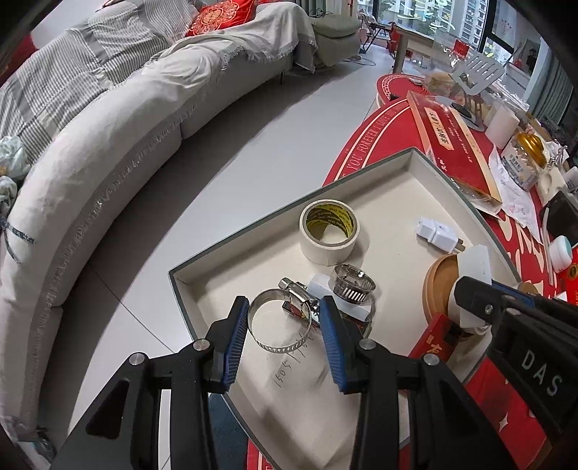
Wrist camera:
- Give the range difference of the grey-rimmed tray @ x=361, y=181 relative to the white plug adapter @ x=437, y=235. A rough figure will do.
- around 33 mm
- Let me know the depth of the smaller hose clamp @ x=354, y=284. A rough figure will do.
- around 156 mm
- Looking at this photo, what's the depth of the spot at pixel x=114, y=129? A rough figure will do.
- around 415 mm
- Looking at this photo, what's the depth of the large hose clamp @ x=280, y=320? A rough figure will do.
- around 168 mm
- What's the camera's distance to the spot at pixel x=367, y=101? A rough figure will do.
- around 1110 mm
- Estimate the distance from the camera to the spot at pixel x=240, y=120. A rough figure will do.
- around 976 mm
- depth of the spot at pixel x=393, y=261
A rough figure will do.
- around 184 mm
